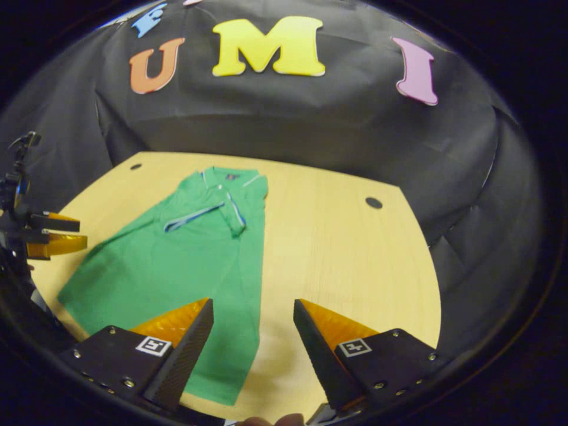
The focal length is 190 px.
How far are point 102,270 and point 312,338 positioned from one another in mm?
364

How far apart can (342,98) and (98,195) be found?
0.813 meters

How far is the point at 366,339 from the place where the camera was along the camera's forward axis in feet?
0.229

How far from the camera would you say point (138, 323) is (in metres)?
0.164

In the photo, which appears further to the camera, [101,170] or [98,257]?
[101,170]

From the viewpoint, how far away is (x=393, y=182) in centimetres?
59.4

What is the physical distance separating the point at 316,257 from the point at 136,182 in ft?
1.827

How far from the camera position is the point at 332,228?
385 mm

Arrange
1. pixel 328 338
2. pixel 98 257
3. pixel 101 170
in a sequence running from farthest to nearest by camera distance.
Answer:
1. pixel 101 170
2. pixel 98 257
3. pixel 328 338

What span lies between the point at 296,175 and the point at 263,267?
0.363m

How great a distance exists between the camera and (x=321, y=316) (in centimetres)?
11.3

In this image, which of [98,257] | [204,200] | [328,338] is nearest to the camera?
[328,338]

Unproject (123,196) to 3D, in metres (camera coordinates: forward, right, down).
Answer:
(0.388, -0.442, -0.059)

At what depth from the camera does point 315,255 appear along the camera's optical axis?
0.322m

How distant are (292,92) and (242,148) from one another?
279 mm

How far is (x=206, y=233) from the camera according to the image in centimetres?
32.9

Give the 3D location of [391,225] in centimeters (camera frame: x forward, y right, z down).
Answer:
(42.0, 27.2, 3.3)

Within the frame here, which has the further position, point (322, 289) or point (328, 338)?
point (322, 289)

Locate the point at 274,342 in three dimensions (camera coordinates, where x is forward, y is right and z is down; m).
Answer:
(0.191, -0.004, 0.190)

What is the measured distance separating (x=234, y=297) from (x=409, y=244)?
39.5cm

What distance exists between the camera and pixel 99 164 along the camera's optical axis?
484mm

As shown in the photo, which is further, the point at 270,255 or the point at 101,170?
the point at 101,170

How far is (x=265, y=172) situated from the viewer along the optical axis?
1.845 ft
